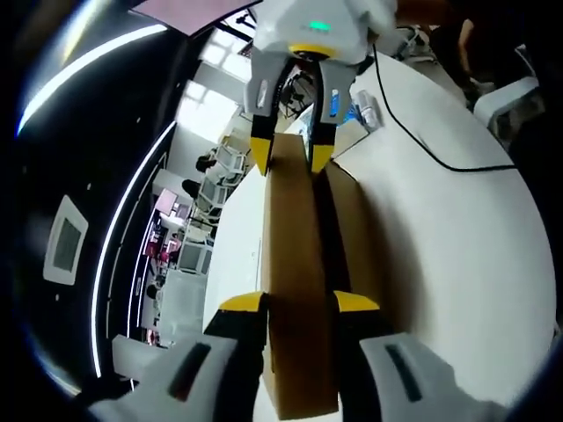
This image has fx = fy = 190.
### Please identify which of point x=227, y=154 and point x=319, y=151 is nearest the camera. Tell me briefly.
Closer: point x=319, y=151

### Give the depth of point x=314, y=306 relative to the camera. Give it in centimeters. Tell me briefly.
Depth: 10.3 cm.

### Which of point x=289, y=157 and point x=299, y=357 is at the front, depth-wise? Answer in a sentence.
Point x=299, y=357 is closer.

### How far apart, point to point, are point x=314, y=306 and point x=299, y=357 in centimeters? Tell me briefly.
About 3.4 cm.

